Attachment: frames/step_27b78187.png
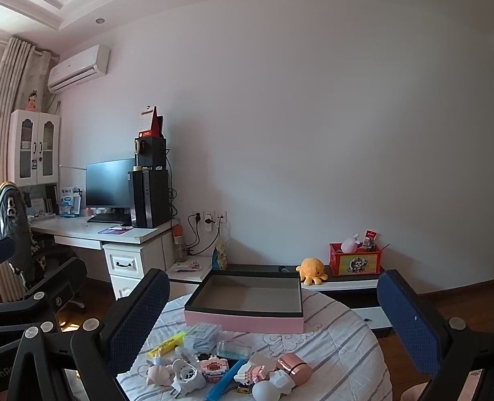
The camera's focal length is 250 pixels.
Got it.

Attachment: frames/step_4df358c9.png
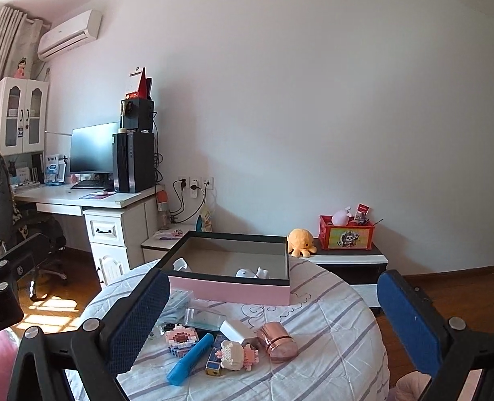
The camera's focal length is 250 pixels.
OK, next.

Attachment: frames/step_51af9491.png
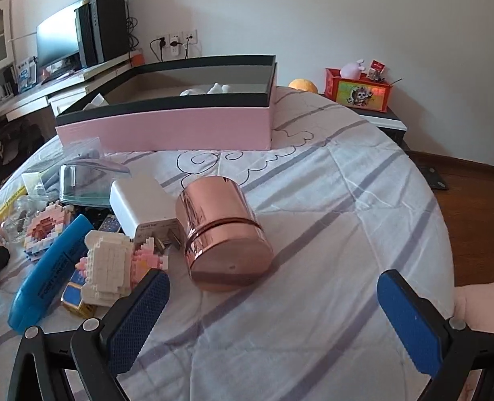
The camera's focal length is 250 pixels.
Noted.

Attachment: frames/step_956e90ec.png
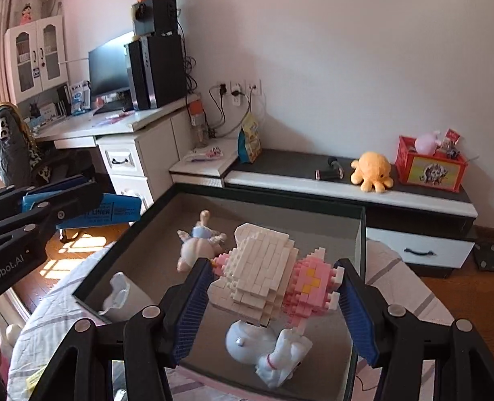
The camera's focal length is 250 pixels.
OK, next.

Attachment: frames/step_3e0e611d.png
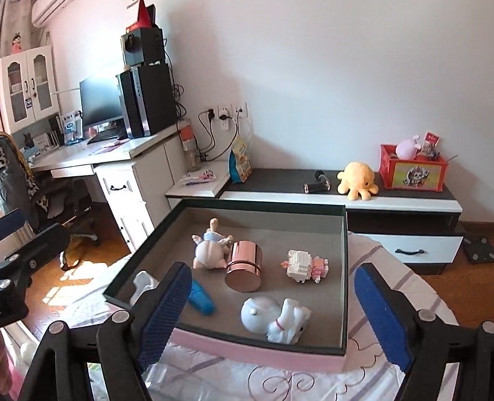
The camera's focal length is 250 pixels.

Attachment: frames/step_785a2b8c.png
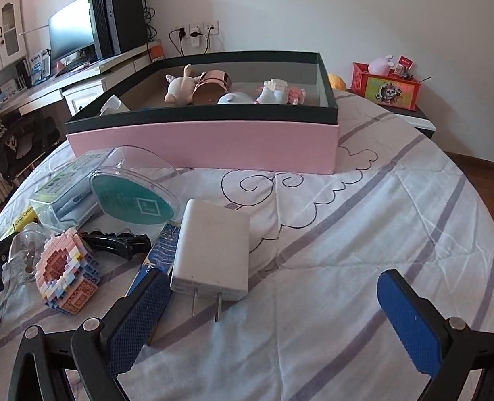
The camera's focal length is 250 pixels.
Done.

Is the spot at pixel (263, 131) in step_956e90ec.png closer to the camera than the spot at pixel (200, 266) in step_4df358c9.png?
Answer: no
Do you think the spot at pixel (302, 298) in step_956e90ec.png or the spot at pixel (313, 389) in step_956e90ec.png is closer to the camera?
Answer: the spot at pixel (302, 298) in step_956e90ec.png
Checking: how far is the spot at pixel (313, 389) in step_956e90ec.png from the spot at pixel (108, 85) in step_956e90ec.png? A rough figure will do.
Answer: 6ft
